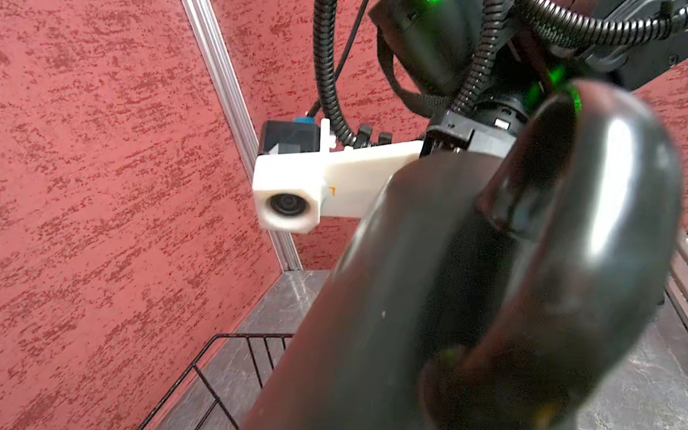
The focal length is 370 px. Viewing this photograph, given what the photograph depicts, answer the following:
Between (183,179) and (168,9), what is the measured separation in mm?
270

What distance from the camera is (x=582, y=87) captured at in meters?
0.063

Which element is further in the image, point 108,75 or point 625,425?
point 108,75

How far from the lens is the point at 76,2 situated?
56.3cm

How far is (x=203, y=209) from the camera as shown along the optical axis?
718mm

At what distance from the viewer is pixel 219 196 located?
29.88 inches

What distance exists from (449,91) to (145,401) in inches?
23.68

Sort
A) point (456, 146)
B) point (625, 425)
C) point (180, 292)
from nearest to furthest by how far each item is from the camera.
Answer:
point (456, 146) → point (625, 425) → point (180, 292)

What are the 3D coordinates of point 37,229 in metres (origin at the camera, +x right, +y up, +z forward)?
(-0.355, -0.020, 0.482)

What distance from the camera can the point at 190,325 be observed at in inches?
26.00

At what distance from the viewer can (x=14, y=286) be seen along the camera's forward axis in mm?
455

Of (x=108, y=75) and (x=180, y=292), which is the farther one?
(x=180, y=292)

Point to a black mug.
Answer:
[403,354]

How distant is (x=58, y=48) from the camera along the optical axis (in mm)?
534

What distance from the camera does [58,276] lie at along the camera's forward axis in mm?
494

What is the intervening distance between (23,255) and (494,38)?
533mm

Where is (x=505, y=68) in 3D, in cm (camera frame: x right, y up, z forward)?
(9.7, 8.0, 22.1)

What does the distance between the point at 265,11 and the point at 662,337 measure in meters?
0.782
